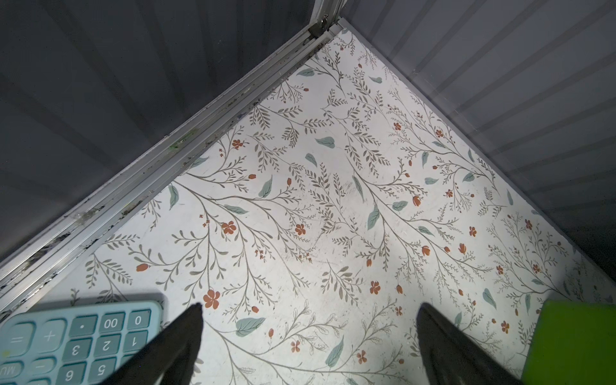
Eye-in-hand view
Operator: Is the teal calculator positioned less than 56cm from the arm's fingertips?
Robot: yes
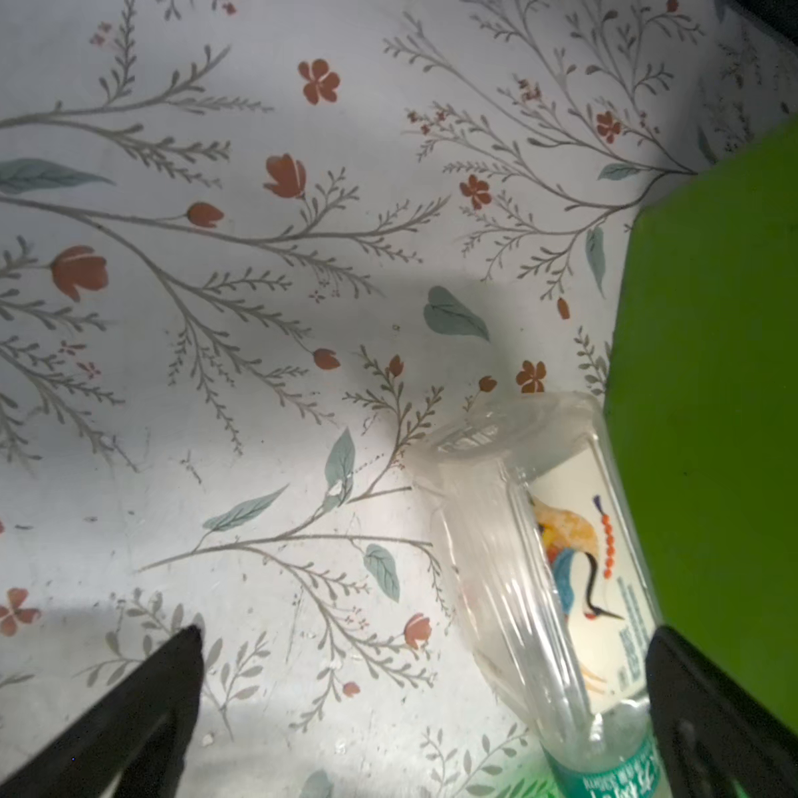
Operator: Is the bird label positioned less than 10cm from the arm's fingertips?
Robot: yes
